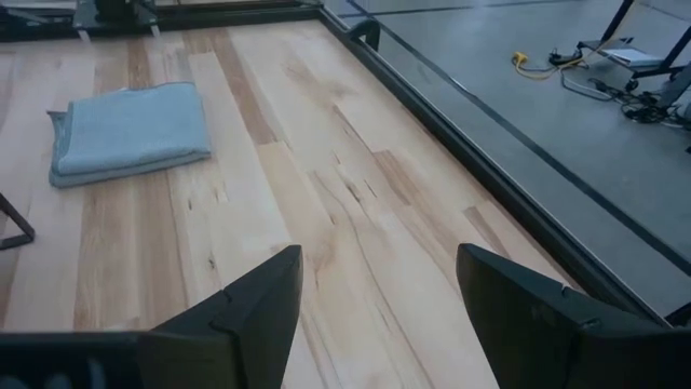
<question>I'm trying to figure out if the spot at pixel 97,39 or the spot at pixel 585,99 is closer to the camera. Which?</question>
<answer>The spot at pixel 97,39.</answer>
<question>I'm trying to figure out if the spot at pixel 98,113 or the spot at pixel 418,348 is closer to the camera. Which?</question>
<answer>The spot at pixel 418,348.</answer>
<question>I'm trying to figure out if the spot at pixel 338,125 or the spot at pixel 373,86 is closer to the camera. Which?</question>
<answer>The spot at pixel 338,125.</answer>
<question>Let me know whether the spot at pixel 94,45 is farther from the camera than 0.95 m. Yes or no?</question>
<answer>No.</answer>
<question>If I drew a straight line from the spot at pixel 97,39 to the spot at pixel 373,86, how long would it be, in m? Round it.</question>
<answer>0.47 m.</answer>
